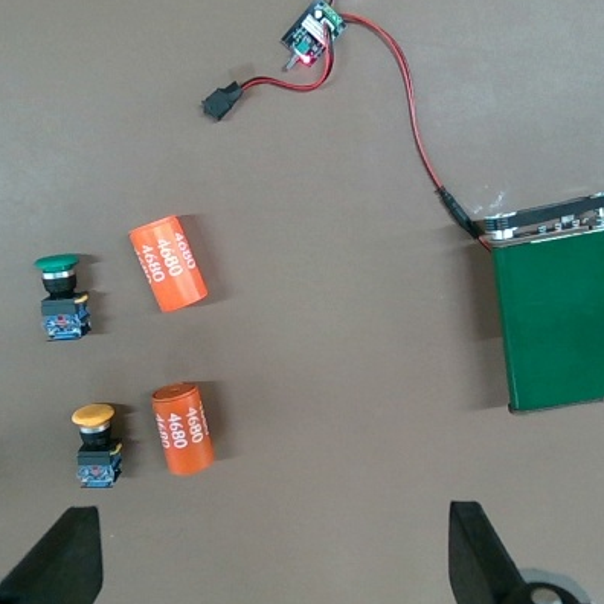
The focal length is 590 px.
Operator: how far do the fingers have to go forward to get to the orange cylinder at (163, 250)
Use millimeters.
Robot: 372 mm
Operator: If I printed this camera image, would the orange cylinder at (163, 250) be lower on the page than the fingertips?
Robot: no
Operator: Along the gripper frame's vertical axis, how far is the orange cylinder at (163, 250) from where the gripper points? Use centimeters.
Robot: 6.9 cm up
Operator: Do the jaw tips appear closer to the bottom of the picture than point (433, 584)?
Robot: no
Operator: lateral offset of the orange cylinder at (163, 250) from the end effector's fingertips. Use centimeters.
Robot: 12.6 cm left
